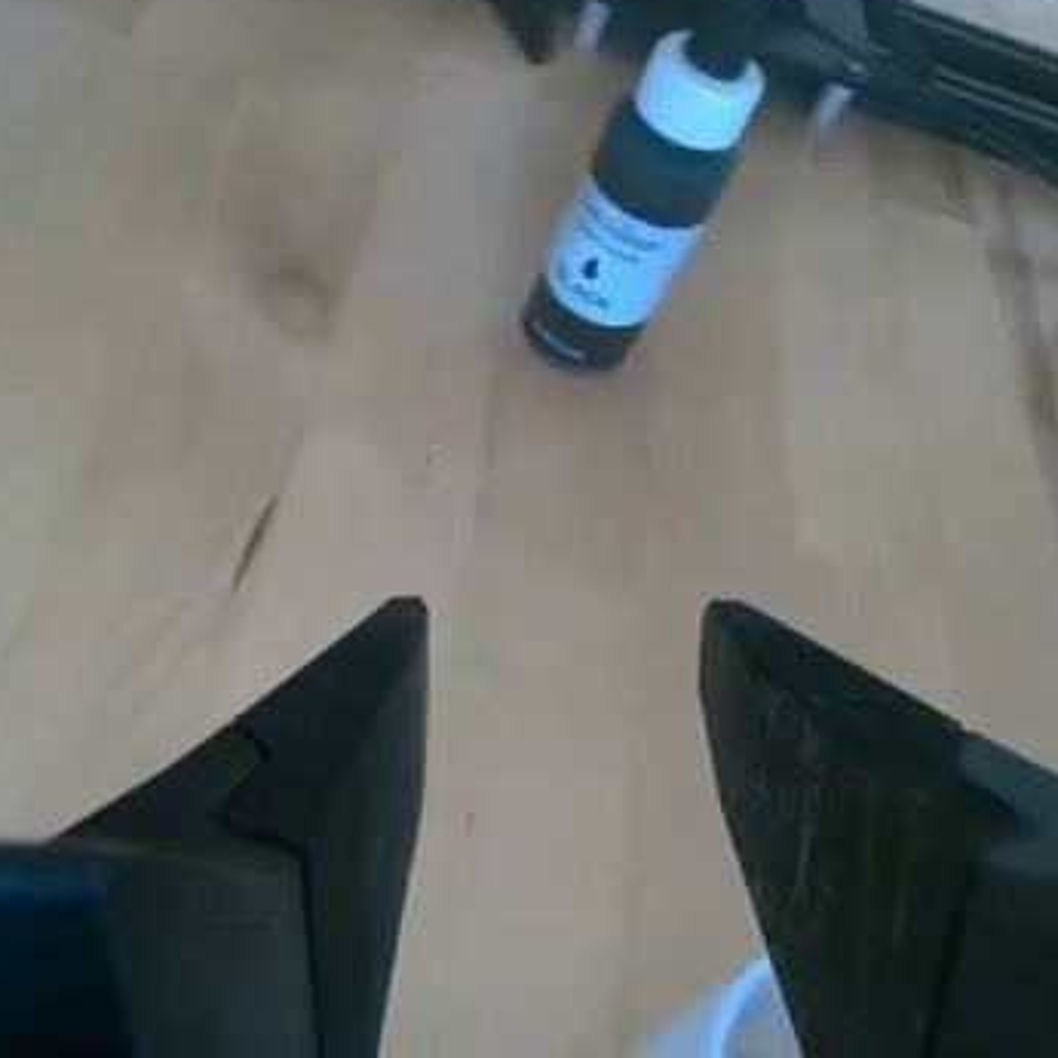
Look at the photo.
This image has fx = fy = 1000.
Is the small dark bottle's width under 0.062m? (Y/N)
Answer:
Y.
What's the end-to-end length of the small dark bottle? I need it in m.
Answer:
0.102
